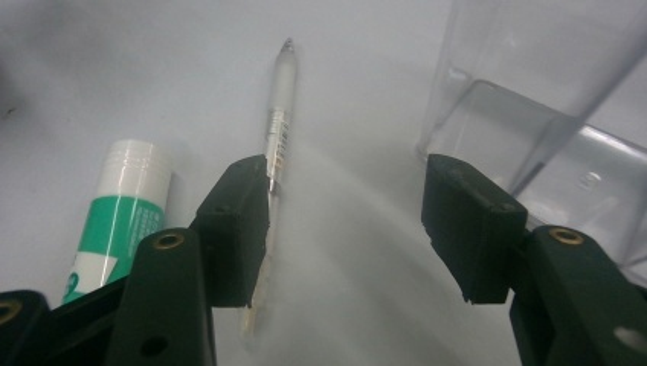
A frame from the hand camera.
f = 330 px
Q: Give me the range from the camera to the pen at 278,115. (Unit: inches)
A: Approx. 6.3 in
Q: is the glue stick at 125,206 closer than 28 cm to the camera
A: Yes
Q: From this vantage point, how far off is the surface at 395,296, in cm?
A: Approx. 11.8 cm
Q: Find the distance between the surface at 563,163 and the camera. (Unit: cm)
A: Approx. 13.7 cm
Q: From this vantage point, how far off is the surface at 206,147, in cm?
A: Approx. 15.8 cm
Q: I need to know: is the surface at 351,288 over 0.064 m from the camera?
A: Yes
